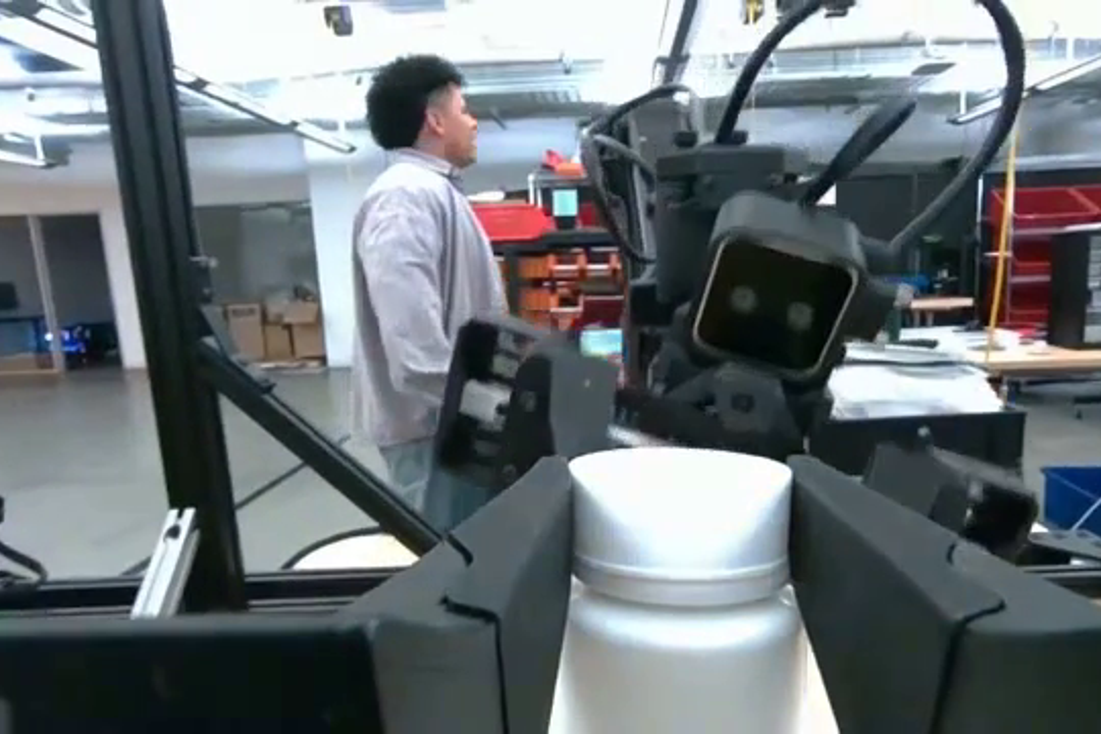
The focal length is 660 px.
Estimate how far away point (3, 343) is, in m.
4.813
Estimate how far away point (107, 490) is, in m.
3.111
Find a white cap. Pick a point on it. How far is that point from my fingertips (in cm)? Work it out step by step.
Where the fingertips would meet: at (674, 482), depth ≈ 10.9 cm
White cap: at (682, 508), depth ≈ 8.4 cm
Forward = object depth − fingertip depth = 8.4 − 10.9 = -2.5 cm
Right of the fingertips ≈ -0.1 cm
Down from the fingertips ≈ -0.1 cm
Total distance = √(forward² + right² + down²) = √((-2.5)² + (-0.1)² + (-0.1)²) = 2.5 cm
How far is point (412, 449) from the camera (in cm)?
125.0
